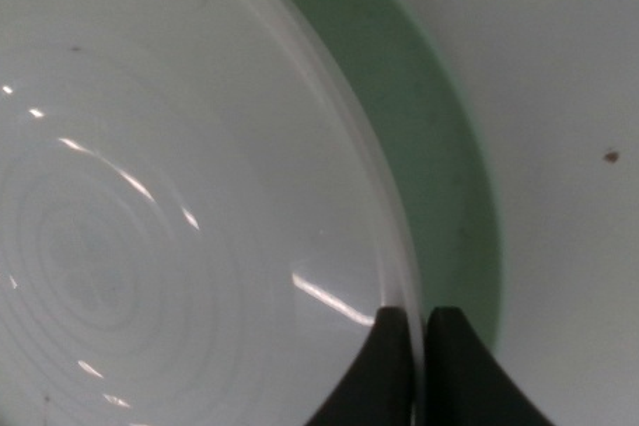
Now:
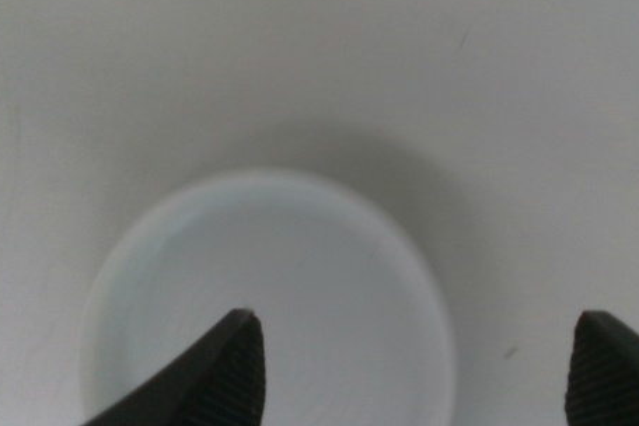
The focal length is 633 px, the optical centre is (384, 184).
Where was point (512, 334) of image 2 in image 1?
[591, 120]
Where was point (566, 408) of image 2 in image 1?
on the gripper
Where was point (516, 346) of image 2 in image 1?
[602, 142]
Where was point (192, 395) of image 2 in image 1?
on the gripper
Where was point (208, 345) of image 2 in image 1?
on the gripper
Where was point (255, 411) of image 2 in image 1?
on the gripper
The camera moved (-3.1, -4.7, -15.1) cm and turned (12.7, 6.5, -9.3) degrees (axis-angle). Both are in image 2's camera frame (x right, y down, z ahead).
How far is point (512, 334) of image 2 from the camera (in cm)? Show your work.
Same point in image 1: (591, 120)
Lens distortion: small
Corrected for the turn = (591, 120) rotated by (-12.7, -6.5, 9.3) degrees = (511, 288)
Shift in y = 288 - 334 = -46 px
Pixels from centre = 288 - 184 = 104 px
Depth = (focal length * move down - pixels from centre * move ahead) / shift = (633 * (-4.7) - 104 * (-15.1)) / (-46) = (-2975.1 - (-1570.4)) / (-46) = -1404.7 / (-46) = 30.5 cm
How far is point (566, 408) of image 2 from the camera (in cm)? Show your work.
Same point in image 1: it moves with the camera, so can't triangulate
Depth by eye: about 11.9 cm
